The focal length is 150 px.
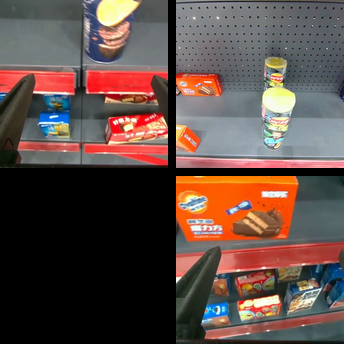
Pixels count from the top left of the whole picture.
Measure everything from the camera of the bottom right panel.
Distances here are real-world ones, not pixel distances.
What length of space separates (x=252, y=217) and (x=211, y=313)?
1.173ft

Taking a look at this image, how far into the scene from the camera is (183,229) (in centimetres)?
22.7

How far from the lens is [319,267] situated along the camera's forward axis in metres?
0.593

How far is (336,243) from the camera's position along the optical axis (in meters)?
0.250

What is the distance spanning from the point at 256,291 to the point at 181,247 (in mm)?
387

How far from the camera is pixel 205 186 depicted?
0.598 feet

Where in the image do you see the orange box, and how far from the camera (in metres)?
(227, 206), 0.201 metres

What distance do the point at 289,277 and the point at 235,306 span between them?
0.781 feet

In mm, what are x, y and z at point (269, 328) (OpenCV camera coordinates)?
(34, 243, 535)

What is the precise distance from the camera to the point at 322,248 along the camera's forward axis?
0.248 meters

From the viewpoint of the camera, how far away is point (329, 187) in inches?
14.74

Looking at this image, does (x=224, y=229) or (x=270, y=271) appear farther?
(x=270, y=271)

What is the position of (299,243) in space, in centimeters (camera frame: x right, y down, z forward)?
(6.4, -2.6, 24.4)

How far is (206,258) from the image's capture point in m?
0.108

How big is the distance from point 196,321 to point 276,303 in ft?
1.389

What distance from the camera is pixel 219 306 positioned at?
1.557 ft

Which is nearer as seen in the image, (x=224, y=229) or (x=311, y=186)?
(x=224, y=229)

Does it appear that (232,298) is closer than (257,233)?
No
